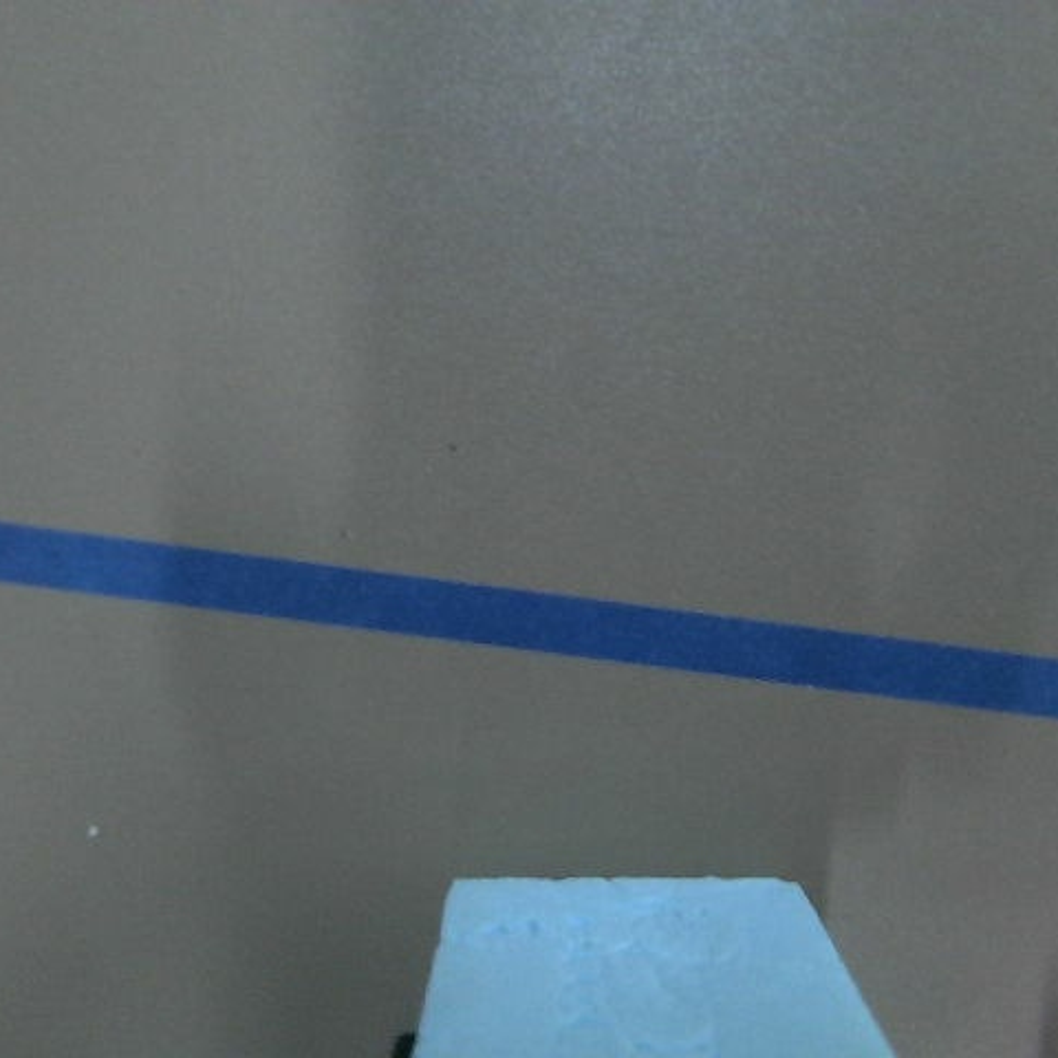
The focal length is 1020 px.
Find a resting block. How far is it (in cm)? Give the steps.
Location: (580, 968)
Endpoints: (433, 968), (845, 968)
Size in pixels = 845 - 433 = 412 px
True size ~ 5.4 cm
Depth = focal length * true size / size in pixels = 1020 * 5.4 / 412 = 13.4 cm
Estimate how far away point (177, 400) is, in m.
0.169
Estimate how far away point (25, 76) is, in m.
0.164
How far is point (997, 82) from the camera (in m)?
0.162
